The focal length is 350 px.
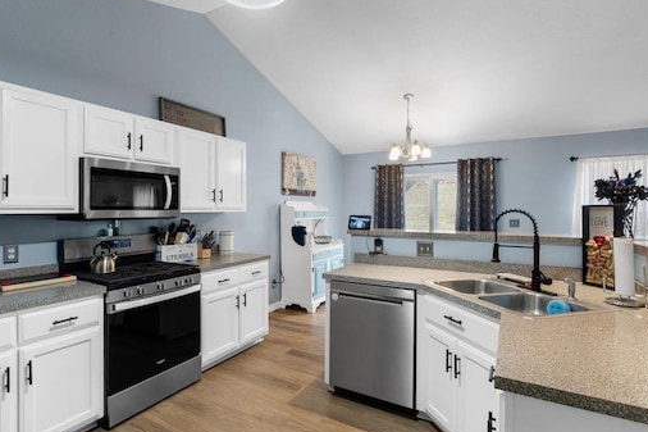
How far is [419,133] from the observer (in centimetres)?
586

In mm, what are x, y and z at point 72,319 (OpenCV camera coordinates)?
(-1453, 596, 1923)

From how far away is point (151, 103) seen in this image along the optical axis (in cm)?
313

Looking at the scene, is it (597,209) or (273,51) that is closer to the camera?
(597,209)

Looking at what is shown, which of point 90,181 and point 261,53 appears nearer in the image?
point 90,181

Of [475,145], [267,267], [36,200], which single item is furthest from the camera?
[475,145]

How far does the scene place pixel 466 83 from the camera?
4497 millimetres

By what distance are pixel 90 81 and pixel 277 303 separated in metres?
3.37

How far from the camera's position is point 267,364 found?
3107 mm

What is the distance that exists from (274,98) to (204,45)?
1.34 metres

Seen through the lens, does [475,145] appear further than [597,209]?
Yes

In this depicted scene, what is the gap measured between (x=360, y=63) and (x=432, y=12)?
3.30 feet

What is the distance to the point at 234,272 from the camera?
10.4 feet

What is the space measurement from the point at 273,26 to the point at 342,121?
221cm

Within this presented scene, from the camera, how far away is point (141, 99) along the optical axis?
3.03m

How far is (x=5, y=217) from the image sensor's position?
2138mm

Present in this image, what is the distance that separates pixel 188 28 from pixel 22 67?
174cm

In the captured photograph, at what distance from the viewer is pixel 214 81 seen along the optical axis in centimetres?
383

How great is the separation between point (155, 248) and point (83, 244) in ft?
2.08

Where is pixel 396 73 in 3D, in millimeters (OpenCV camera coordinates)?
(885, -1781, 4365)

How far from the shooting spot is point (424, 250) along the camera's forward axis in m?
2.81

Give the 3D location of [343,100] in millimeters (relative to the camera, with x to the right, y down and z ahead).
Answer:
(274, -1704, 5102)

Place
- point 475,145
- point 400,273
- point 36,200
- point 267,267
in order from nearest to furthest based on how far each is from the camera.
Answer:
point 36,200 → point 400,273 → point 267,267 → point 475,145
